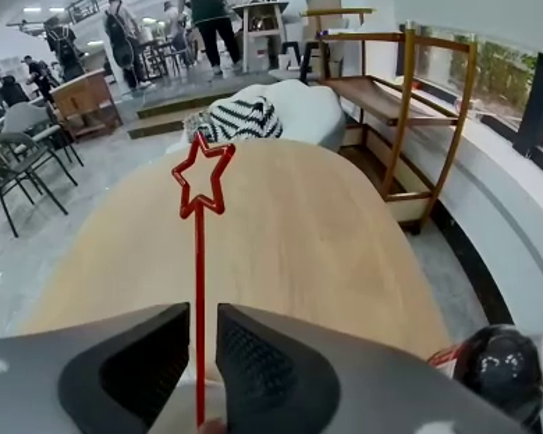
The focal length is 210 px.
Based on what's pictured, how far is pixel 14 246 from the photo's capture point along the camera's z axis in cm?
67.9

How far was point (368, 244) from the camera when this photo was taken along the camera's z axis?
0.265 metres

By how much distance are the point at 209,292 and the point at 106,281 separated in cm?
14.0

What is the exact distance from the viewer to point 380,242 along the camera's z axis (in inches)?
10.50

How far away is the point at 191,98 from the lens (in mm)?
1780

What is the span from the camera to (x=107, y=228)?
0.896 ft

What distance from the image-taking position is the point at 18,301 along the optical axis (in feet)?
1.625

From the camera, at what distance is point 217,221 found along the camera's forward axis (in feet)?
0.949

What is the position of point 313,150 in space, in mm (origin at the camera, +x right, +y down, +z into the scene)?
(89, -130, 424)

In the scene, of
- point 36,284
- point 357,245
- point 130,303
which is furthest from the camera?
point 36,284

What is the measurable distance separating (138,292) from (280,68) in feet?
4.913

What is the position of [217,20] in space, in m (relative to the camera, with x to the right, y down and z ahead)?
(-0.465, -2.329, 1.849)

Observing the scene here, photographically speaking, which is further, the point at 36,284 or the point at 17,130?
the point at 17,130

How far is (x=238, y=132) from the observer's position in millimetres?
874

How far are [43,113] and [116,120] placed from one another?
3.192 feet

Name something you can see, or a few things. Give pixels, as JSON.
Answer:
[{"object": "thin red star stick", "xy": [199, 271]}]

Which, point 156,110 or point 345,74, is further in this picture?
point 156,110

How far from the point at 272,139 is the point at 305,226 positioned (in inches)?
10.26
